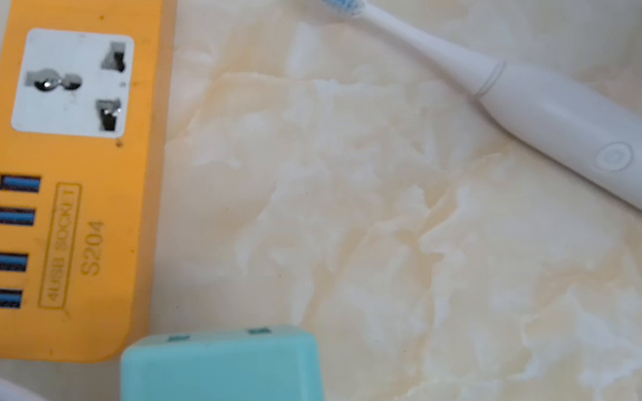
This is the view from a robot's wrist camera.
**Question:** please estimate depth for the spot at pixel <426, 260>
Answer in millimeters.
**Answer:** about 158 mm

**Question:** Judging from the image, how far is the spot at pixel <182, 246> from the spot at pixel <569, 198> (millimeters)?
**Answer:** about 150 mm

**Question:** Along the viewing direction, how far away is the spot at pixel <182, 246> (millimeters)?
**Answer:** about 136 mm

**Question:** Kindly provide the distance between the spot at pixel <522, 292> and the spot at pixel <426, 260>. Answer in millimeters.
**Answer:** about 36 mm

